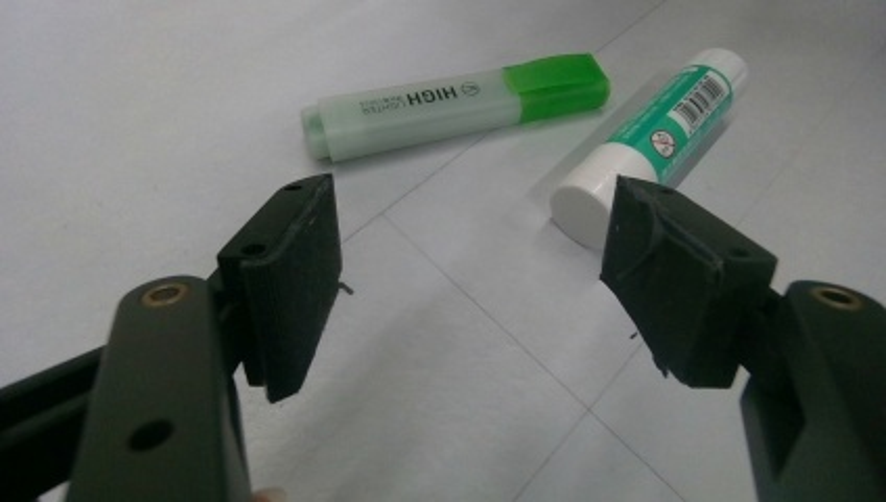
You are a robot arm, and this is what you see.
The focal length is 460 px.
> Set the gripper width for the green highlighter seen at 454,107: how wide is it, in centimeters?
2.2 cm
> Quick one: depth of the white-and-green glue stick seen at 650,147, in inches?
5.8 in
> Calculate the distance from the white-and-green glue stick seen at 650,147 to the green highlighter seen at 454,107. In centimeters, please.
7.0 cm
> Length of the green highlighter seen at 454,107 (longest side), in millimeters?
118 mm
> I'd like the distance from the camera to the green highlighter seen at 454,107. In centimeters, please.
17.0 cm
